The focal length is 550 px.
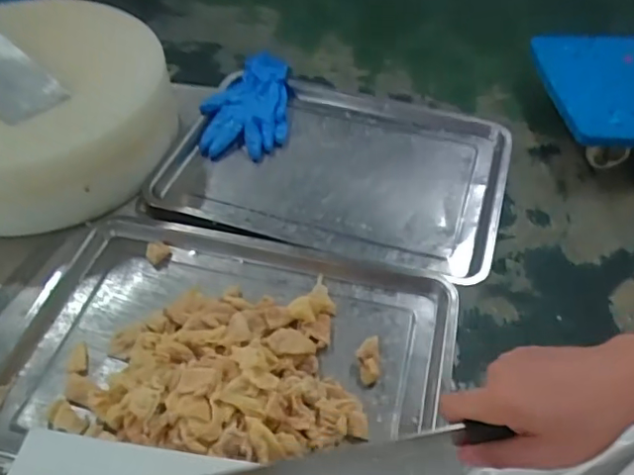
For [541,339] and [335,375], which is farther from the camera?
[541,339]

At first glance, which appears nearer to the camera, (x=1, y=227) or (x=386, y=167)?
(x=1, y=227)

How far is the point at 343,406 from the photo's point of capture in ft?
1.89

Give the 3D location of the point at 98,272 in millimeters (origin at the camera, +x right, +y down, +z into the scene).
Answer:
(-284, 46, 733)

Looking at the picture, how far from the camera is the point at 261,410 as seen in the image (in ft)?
1.74

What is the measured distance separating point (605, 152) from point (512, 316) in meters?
0.86

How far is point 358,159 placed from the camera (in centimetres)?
90.0

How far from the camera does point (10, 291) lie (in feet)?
2.34

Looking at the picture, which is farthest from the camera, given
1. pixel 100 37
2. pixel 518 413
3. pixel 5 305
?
pixel 100 37

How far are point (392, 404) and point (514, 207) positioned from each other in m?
1.65

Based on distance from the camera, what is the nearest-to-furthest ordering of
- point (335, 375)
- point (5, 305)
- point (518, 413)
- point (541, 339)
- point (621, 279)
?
point (518, 413) < point (335, 375) < point (5, 305) < point (541, 339) < point (621, 279)

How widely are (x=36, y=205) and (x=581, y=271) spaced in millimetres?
1669

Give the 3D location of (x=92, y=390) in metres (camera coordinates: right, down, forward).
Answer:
(-0.243, 0.166, 0.610)

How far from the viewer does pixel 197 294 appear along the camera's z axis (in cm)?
68.3

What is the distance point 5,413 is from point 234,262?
30.0cm

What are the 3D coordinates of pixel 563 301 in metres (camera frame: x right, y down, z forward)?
(0.799, 0.207, 1.771)

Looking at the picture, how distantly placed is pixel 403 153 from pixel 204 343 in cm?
46.5

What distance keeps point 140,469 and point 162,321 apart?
0.21m

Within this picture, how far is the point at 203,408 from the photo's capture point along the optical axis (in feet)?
1.73

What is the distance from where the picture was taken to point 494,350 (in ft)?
4.99

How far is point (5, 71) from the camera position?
0.79m

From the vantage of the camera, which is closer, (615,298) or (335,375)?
(335,375)

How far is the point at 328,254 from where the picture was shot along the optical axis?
2.353ft
